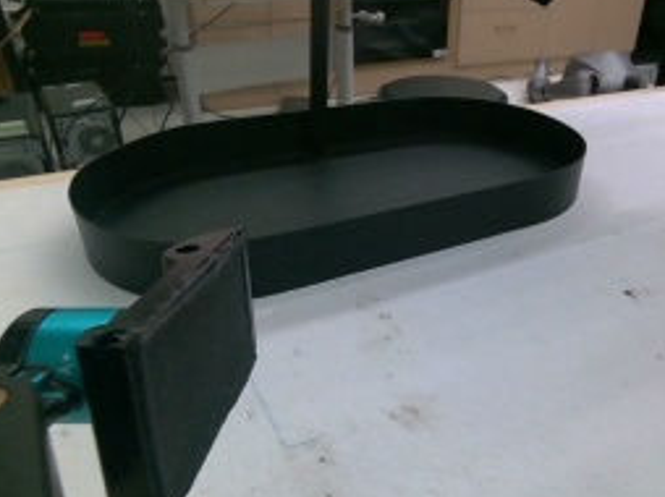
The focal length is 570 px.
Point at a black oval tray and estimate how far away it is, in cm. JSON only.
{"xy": [359, 187], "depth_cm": 36.6}
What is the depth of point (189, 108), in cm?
176.6
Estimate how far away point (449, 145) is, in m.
0.43
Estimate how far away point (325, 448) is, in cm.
18.9
